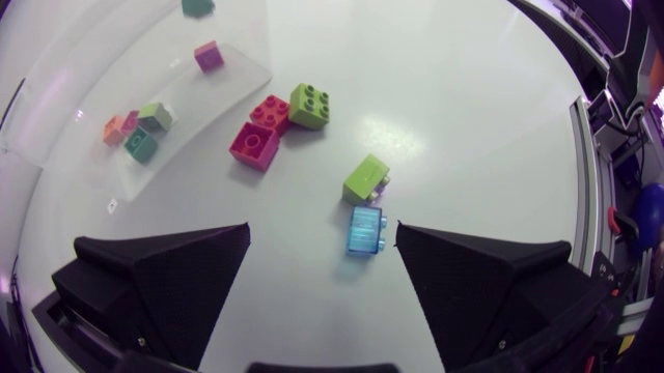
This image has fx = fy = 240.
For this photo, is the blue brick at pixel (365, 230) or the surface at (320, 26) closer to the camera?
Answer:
The blue brick at pixel (365, 230).
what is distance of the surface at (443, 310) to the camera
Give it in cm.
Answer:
6.1 centimeters.
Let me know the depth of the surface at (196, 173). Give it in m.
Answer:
0.206 meters.
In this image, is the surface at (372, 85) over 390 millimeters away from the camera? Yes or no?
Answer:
No.
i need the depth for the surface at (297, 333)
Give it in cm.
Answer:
14.5 centimeters.
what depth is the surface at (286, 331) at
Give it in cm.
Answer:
14.6 centimeters.
